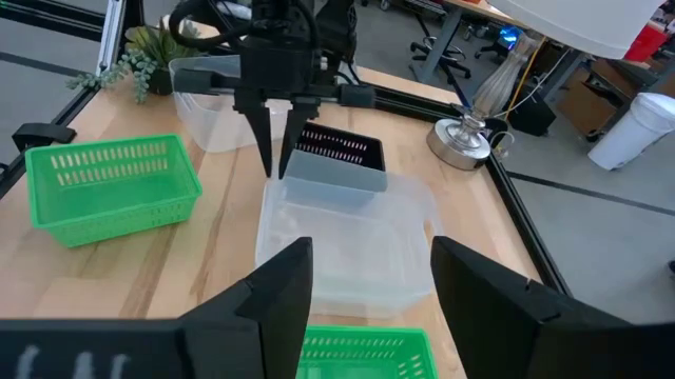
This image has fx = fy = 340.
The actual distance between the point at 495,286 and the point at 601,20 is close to 52 centimetres.
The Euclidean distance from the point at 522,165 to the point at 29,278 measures 284 centimetres.
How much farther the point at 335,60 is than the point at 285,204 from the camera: 19 centimetres.
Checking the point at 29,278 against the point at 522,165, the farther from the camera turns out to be the point at 522,165.
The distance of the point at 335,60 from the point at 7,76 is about 188 centimetres.
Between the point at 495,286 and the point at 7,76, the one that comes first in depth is the point at 495,286.
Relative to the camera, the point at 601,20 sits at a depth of 42 centimetres.
